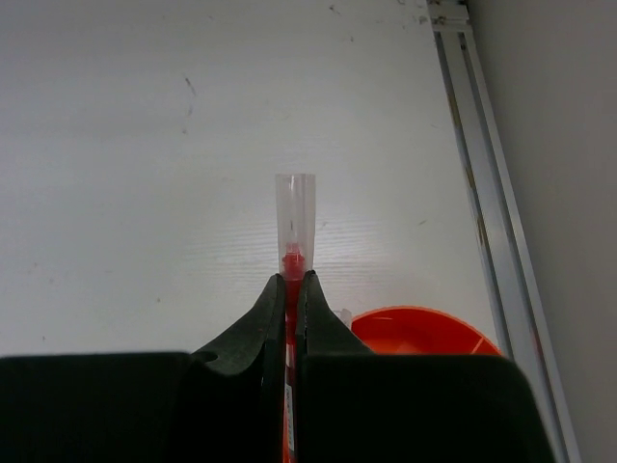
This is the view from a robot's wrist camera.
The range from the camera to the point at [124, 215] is 32 centimetres.
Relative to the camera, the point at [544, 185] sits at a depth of 37 centimetres.
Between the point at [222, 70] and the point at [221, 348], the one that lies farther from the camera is the point at [222, 70].
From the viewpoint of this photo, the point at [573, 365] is 34 centimetres away.
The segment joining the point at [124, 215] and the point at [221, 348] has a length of 28 centimetres.
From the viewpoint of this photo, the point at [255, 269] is 32 centimetres away.
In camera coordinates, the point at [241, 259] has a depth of 32 centimetres.
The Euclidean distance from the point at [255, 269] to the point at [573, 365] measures 30 centimetres.
